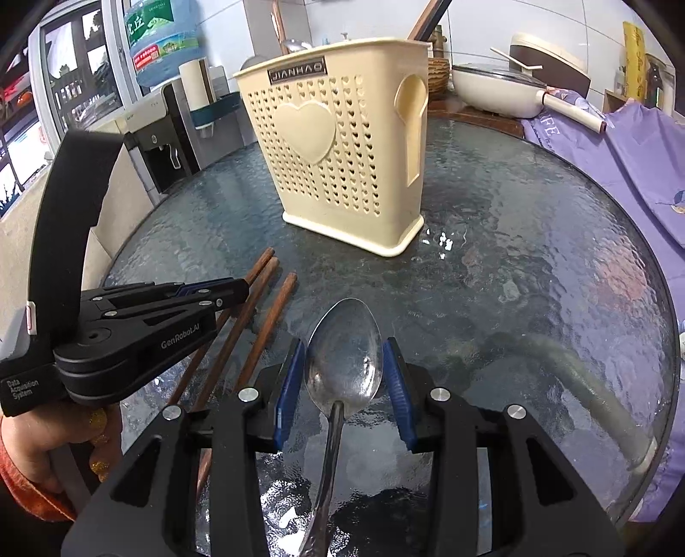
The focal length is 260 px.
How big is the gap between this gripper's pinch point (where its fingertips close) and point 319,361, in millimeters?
17

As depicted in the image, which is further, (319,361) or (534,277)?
(534,277)

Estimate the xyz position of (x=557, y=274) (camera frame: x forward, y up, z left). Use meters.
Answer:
(0.167, 0.002, -0.180)

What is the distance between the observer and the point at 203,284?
15.9 centimetres

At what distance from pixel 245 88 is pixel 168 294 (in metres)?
0.165

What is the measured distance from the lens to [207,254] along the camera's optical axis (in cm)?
24.9

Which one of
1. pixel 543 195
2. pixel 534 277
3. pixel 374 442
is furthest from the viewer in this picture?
pixel 543 195

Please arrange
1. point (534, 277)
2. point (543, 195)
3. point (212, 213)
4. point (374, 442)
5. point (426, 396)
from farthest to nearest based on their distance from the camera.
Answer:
point (212, 213) > point (543, 195) > point (534, 277) > point (374, 442) > point (426, 396)

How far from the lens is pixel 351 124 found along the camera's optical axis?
139 millimetres

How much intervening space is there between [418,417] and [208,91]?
891 mm

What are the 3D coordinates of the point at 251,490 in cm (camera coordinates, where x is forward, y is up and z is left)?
(4.2, -4.9, 2.1)

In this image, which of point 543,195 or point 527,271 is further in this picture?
point 543,195

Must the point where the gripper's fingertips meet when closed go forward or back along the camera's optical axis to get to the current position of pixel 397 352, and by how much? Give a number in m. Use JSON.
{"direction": "back", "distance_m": 0.025}

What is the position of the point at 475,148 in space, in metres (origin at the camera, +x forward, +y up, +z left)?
(0.353, 0.209, -0.217)

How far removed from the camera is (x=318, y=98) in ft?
0.444

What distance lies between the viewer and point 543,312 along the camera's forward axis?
0.148 meters

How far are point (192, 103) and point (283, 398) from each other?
874mm

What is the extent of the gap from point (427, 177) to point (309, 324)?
0.229 m

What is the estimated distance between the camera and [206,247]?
0.259m

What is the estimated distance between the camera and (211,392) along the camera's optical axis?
0.470 feet

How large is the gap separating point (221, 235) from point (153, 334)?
0.686 feet

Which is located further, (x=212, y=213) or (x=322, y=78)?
(x=212, y=213)

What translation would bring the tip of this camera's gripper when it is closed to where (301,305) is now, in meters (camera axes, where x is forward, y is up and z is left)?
(0.057, 0.016, 0.030)

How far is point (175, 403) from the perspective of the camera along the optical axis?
137mm

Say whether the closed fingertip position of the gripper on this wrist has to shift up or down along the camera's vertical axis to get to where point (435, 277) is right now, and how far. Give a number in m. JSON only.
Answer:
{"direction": "up", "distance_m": 0.036}

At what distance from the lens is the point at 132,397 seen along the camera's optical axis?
0.472 ft

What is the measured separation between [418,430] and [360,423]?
7.0cm
